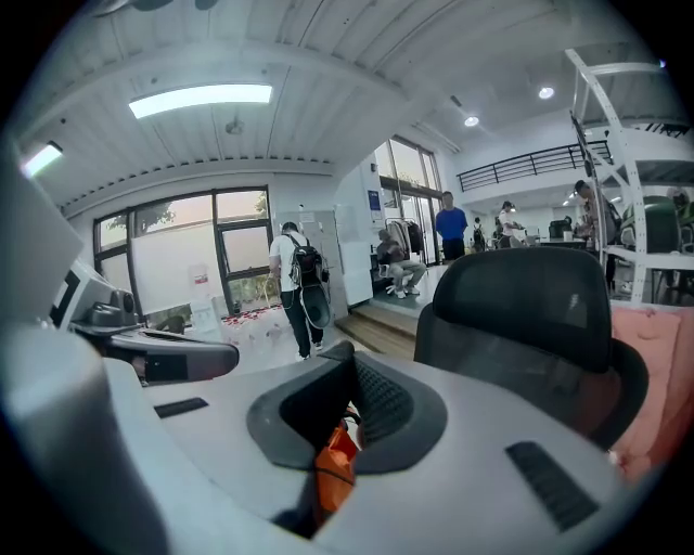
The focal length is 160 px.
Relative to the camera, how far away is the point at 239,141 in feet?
5.38

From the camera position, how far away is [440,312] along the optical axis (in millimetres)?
351

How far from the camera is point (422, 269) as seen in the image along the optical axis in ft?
8.45

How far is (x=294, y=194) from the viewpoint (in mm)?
2669

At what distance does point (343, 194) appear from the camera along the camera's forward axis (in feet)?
10.21

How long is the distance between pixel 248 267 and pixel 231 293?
1.804ft

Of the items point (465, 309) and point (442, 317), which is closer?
point (465, 309)

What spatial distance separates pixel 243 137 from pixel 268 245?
1776 mm

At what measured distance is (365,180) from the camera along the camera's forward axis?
11.077 feet

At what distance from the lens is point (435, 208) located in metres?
4.90

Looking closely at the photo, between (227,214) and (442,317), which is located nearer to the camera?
(442,317)

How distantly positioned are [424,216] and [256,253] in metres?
4.73

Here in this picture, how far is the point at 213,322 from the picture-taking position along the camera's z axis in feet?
5.86

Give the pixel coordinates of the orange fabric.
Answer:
[333,472]

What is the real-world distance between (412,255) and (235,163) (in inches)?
170.84

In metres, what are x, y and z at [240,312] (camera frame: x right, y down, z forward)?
(-1.930, 0.713, 2.497)

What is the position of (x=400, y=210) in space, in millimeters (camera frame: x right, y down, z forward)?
(1392, -1714, 4328)

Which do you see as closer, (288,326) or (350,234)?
(288,326)
